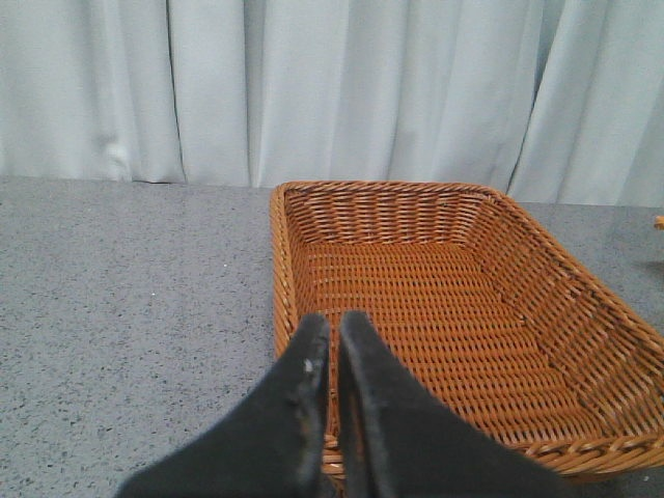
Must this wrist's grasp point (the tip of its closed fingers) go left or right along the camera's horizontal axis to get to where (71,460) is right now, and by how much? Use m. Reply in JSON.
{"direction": "left", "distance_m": 0.146}

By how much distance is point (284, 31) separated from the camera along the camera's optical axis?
57.0 centimetres

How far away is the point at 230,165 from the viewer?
640mm

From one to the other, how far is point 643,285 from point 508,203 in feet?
0.54

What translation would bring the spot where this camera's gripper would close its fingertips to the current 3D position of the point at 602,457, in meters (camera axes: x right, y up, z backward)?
(0.126, -0.073, -0.124)

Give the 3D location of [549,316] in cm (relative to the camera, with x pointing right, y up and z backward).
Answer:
(16.8, -6.9, -39.9)

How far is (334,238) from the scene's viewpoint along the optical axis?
20.38 inches

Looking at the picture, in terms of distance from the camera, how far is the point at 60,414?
315 millimetres

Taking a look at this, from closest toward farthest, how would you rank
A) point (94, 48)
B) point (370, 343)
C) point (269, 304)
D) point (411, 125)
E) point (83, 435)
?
point (370, 343)
point (83, 435)
point (269, 304)
point (94, 48)
point (411, 125)

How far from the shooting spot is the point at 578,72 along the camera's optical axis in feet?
2.05

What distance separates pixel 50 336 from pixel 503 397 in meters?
0.32

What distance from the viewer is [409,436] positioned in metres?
0.07

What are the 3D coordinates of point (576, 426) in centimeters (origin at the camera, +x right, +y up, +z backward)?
(15.2, -12.4, -32.3)

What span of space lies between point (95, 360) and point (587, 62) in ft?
2.02

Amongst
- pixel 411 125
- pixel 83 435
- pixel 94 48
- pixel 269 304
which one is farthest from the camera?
pixel 411 125

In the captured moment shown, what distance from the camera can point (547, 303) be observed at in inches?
16.04

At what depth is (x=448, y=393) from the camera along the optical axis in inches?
13.47

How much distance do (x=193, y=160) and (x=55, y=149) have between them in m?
0.16

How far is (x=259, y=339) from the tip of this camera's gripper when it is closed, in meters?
0.29

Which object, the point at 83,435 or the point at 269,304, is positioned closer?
the point at 83,435

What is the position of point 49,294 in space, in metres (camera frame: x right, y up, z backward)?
(-0.232, -0.054, -0.423)

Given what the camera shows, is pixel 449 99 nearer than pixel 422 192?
No

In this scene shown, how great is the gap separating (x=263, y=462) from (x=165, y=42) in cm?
58.2

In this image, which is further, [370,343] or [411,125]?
[411,125]

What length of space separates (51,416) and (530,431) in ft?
0.96

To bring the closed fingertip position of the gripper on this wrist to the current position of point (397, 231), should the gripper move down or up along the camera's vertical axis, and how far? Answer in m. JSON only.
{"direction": "up", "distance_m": 0.029}

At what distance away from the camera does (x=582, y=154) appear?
693 millimetres
